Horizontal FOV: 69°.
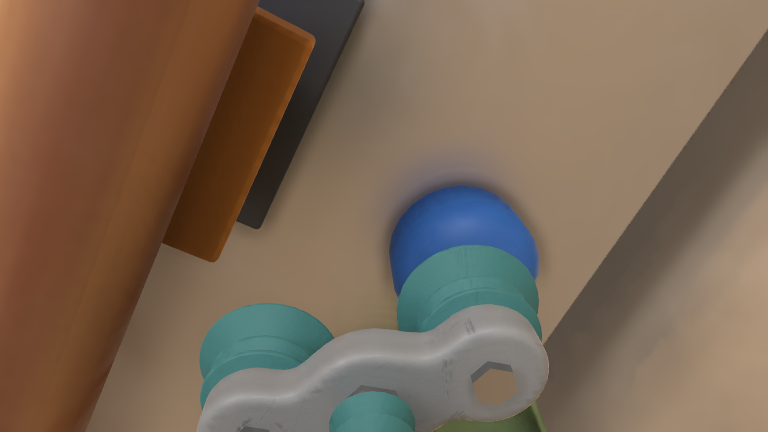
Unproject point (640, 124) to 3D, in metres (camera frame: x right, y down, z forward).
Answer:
(0.112, -0.040, 0.244)

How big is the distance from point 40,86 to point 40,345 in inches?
2.26

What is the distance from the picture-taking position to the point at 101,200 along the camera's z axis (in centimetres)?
11.1

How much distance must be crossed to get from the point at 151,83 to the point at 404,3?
13.9 centimetres

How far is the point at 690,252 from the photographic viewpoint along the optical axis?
1.083ft

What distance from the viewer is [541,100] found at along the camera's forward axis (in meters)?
0.237

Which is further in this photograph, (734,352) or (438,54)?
(734,352)

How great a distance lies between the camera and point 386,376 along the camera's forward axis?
0.344 feet

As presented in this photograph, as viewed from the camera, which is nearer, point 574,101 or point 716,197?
point 574,101

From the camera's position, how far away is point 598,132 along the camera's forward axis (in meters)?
0.244

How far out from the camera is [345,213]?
0.824 feet

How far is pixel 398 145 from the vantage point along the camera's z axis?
0.241m

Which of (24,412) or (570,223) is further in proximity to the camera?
(570,223)

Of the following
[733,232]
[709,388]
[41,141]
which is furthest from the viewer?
[733,232]

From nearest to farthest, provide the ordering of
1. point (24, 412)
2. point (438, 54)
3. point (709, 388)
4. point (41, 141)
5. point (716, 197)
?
point (41, 141) → point (24, 412) → point (438, 54) → point (709, 388) → point (716, 197)

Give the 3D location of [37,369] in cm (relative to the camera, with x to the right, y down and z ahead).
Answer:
(-7.7, 3.4, 12.5)

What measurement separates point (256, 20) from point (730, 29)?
20.0cm

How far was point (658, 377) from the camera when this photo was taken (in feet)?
1.030

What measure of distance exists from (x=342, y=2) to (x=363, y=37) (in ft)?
0.083

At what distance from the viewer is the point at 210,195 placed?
0.508 feet

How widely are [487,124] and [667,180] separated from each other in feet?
0.653

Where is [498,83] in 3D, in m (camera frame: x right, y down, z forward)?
(0.048, -0.055, 0.233)

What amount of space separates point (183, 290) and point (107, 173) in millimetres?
162
